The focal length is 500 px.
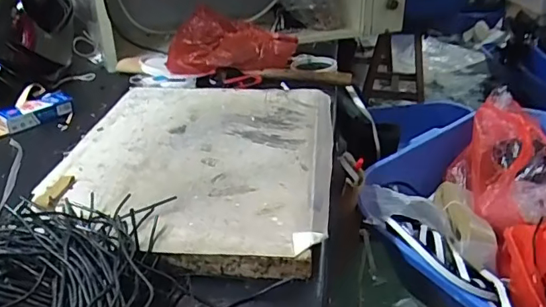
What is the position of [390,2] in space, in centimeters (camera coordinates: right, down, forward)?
(25.4, -32.5, 107.1)

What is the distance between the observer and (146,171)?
56.4 centimetres

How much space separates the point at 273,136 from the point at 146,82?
0.333 m

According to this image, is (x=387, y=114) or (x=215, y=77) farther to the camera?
(x=387, y=114)

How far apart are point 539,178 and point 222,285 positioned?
0.615 metres

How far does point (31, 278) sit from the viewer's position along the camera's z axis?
0.357 m

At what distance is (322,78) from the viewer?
84.8 cm

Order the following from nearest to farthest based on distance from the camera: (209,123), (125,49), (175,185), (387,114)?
(175,185)
(209,123)
(125,49)
(387,114)

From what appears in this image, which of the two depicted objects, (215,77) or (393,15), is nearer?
(215,77)

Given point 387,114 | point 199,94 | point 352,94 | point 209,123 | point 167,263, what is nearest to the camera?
point 167,263

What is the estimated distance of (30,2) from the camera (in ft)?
3.279

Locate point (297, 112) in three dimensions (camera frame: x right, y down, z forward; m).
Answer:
(0.033, -0.057, 0.689)

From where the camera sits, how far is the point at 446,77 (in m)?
2.633

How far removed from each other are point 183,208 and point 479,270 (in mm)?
411

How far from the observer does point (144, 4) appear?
3.856ft

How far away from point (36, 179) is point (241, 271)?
12.92 inches

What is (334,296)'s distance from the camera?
128.8 centimetres

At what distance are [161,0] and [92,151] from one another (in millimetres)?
658

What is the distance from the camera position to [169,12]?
1.163 metres

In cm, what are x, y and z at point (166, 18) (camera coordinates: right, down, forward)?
(-25.7, -32.6, 119.1)

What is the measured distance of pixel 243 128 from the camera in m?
0.655

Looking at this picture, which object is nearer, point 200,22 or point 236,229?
point 236,229

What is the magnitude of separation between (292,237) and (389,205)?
0.262 m
